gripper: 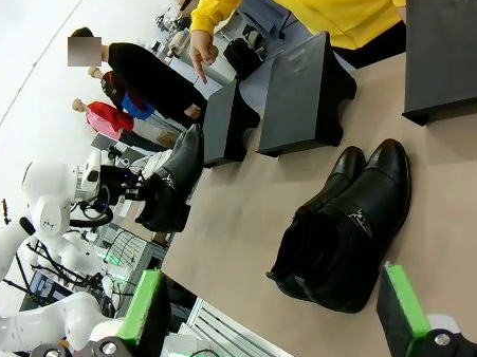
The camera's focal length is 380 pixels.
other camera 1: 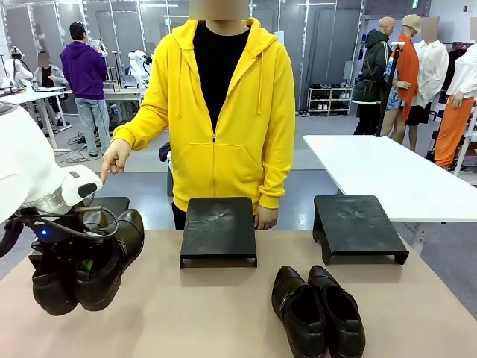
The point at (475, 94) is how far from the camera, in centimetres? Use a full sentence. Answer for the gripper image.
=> The point at (475, 94) is at a depth of 41.4 centimeters.
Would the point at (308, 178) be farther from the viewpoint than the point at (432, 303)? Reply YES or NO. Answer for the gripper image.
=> YES
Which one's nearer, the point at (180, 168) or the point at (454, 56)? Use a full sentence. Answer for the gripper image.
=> Between the point at (180, 168) and the point at (454, 56), the lens is nearest to the point at (454, 56).
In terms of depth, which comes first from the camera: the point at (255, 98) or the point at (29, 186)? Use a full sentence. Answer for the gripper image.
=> Between the point at (29, 186) and the point at (255, 98), the nearer to the camera turns out to be the point at (29, 186).
